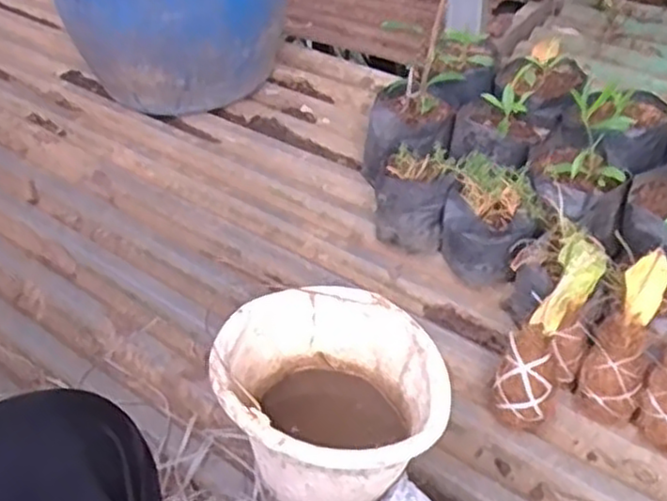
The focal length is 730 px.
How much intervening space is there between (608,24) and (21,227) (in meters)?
1.290

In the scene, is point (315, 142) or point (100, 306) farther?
point (315, 142)

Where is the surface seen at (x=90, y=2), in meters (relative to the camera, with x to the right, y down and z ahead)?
(-0.451, -0.461, 1.338)

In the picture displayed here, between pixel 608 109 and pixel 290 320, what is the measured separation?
0.622 metres

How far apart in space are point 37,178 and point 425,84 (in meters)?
0.695

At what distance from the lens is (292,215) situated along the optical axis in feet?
3.969

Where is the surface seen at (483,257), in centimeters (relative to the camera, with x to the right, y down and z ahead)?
(20.9, 0.9, 102.2)

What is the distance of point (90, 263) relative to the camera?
113.0 cm

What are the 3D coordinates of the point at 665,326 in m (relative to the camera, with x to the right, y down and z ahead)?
(0.381, 0.087, 0.844)

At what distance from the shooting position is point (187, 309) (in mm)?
1070

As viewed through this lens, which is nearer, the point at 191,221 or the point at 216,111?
the point at 191,221

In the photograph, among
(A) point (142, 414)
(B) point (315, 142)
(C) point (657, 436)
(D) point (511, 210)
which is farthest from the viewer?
(B) point (315, 142)

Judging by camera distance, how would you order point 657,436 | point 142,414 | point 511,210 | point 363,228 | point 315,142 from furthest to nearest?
point 315,142 → point 363,228 → point 511,210 → point 142,414 → point 657,436

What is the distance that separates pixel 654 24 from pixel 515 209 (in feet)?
2.831

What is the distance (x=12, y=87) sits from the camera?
156.1 cm

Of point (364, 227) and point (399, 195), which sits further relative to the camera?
point (364, 227)

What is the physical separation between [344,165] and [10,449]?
0.958 metres

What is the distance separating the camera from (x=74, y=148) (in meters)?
1.373

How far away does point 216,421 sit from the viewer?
0.922 m

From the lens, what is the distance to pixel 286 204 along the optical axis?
48.65 inches

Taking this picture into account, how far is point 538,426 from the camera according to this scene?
0.894 meters

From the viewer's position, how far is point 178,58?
4.345 ft

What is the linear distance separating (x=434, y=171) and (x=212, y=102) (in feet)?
1.754
